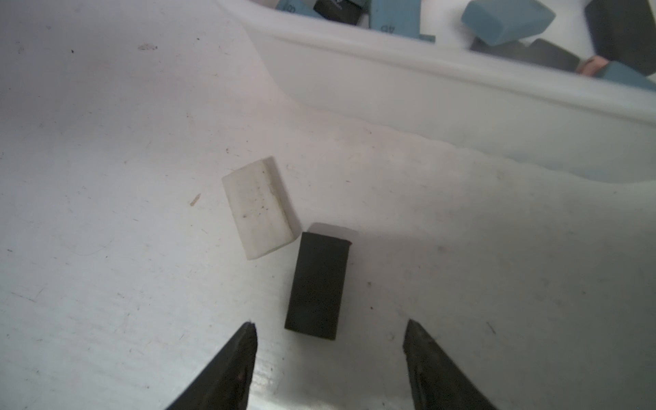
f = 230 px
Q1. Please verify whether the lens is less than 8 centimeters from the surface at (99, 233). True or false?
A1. False.

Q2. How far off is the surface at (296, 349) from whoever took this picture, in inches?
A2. Looks like 4.6 inches.

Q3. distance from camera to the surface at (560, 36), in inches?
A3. Maybe 5.4 inches.

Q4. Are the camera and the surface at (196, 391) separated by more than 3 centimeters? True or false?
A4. True.

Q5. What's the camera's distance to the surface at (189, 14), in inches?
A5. Its depth is about 6.2 inches.

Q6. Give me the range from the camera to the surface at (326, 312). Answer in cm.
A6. It's 10.9 centimeters away.

